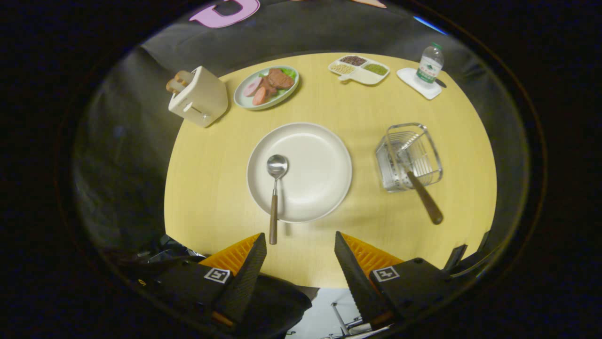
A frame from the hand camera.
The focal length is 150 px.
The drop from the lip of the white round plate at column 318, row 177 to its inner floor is 2.3 cm.
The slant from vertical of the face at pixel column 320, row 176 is 87 degrees.
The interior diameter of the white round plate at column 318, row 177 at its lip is 20.0 cm.
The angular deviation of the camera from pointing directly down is 20 degrees.
